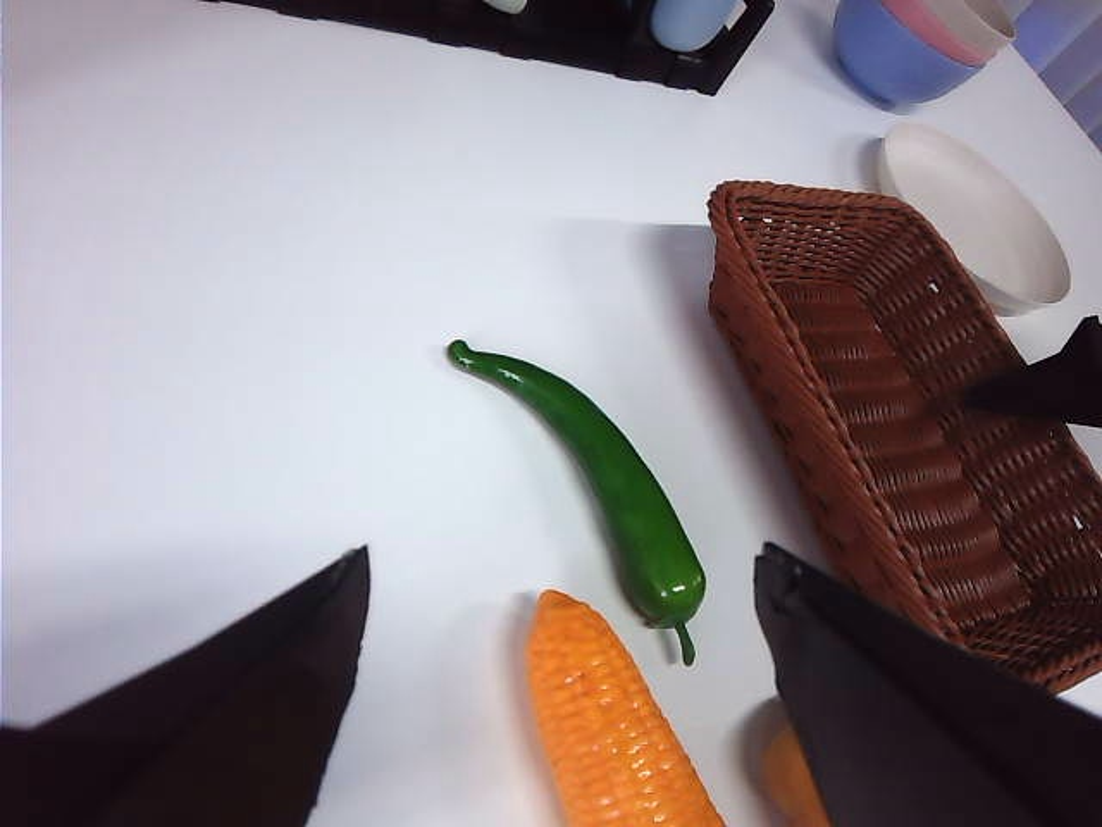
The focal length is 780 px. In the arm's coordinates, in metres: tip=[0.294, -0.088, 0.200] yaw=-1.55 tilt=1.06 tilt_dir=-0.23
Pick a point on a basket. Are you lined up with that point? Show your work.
Basket: at (954, 512)
Spot straight below the gripper: (349, 796)
Offset right in the picture: about 0.314 m
Offset up in the picture: about 0.167 m
Picture right, in the arm's axes = (cos(yaw), sin(yaw)) = (cos(-1.55), sin(-1.55)) = (0.021, -1.000)
Picture up, in the arm's axes = (-sin(yaw), cos(yaw)) = (1.000, 0.021)
Move = offset right * picture right + offset up * picture up = 0.314 * (0.021, -1.000) + 0.167 * (1.000, 0.021) = (0.174, -0.310) m
New position = tip + move = (0.294, -0.088) + (0.174, -0.310) = (0.468, -0.398) m
Length of the move = sqrt(0.174^2 + (-0.310)^2) = 0.355 m
Lined up (within 0.02 m)? 0.355 >= 0.02, so no
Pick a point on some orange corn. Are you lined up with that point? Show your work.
Orange corn: at (625, 774)
Spot straight below the gripper: (349, 796)
Offset right in the picture: about 0.080 m
Offset up in the picture: about 0.002 m
Picture right, in the arm's axes = (cos(yaw), sin(yaw)) = (cos(-1.55), sin(-1.55)) = (0.021, -1.000)
Picture up, in the arm's axes = (-sin(yaw), cos(yaw)) = (1.000, 0.021)
Move = offset right * picture right + offset up * picture up = 0.080 * (0.021, -1.000) + 0.002 * (1.000, 0.021) = (0.004, -0.080) m
New position = tip + move = (0.294, -0.088) + (0.004, -0.080) = (0.298, -0.168) m
Length of the move = sqrt(0.004^2 + (-0.080)^2) = 0.080 m
Lined up (within 0.02 m)? 0.080 >= 0.02, so no
